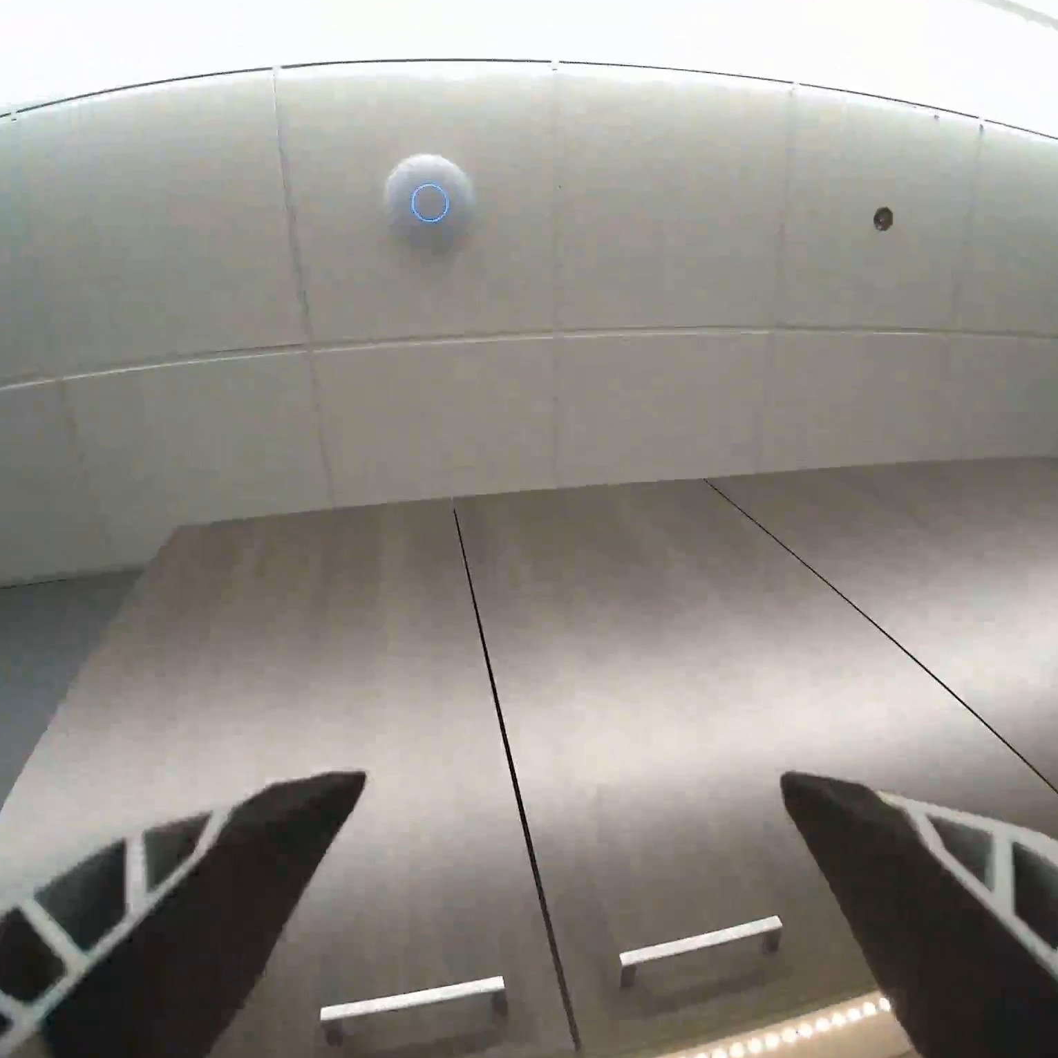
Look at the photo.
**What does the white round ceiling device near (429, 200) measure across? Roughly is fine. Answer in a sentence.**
The width across the white round ceiling device near (429, 200) works out to 211 mm.

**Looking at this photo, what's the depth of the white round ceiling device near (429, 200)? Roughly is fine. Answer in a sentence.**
From the viewpoint of this photo, the white round ceiling device near (429, 200) is 1471 mm away.

